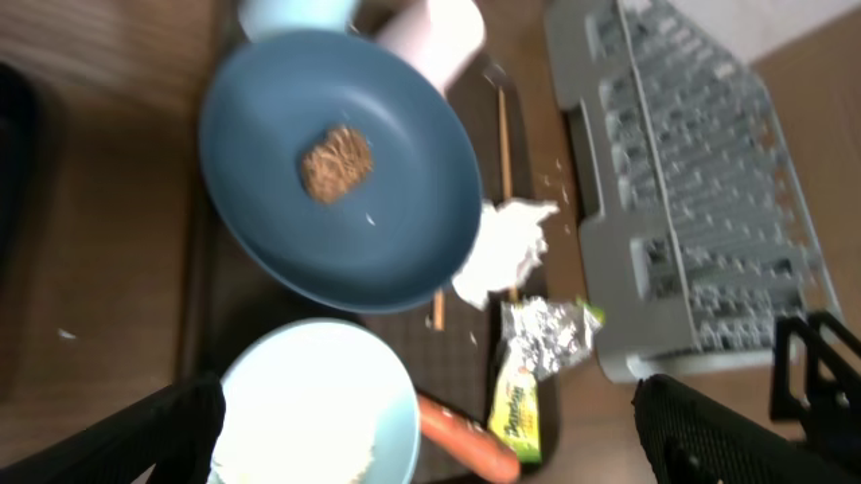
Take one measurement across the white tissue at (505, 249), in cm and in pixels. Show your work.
Physical size ≈ 11.0 cm
Edge pixels: (481, 308), (526, 200)
Size in pixels = √((526 - 481)² + (308 - 200)²) = 117 px
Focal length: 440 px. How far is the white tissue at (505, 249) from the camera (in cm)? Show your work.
Depth = focal length × physical size / size in pixels = 440 × 11.0 / 117 = 41.4 cm
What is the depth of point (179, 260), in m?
0.258
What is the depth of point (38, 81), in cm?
24.2
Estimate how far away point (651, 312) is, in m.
0.424
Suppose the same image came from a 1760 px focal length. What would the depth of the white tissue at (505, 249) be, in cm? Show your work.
Depth = focal length × physical size / size in pixels = 1760 × 11.0 / 117 = 165.5 cm
